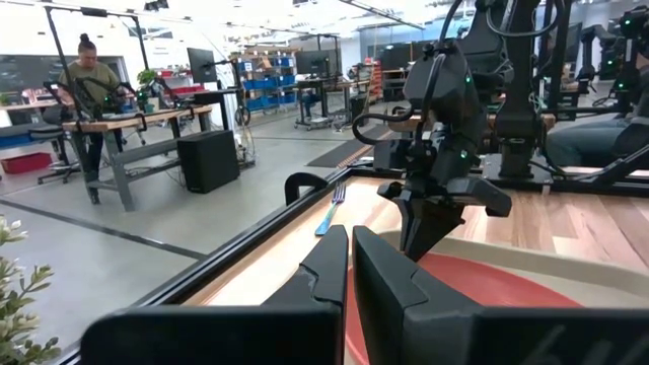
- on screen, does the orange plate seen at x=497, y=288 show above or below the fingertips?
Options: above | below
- below
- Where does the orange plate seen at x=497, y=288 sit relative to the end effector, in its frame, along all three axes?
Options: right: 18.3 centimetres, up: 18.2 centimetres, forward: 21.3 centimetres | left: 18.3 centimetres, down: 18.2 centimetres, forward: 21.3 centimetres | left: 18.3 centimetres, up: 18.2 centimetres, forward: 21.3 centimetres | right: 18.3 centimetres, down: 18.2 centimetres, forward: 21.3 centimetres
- right: 18.3 centimetres, down: 18.2 centimetres, forward: 21.3 centimetres
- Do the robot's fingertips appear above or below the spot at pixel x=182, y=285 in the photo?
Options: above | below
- above
